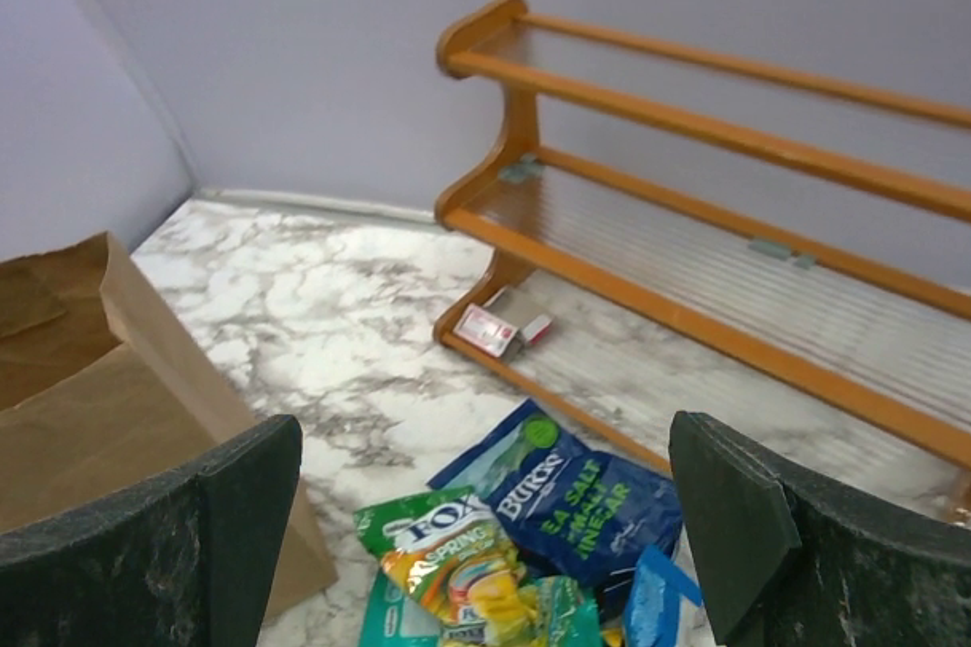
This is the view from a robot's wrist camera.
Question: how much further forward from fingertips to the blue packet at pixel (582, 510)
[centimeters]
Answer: For the fingertips to be even with the blue packet at pixel (582, 510), the arm must advance 14.7 centimetres.

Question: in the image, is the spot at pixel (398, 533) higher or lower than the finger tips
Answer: In the image, the spot at pixel (398, 533) appears lower than the finger tips.

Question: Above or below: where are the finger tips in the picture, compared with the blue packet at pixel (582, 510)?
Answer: In the picture, the finger tips are above the blue packet at pixel (582, 510).

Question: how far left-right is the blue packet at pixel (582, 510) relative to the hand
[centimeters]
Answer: To line the gripper up with the blue packet at pixel (582, 510), it needs to move 6.7 centimetres right.

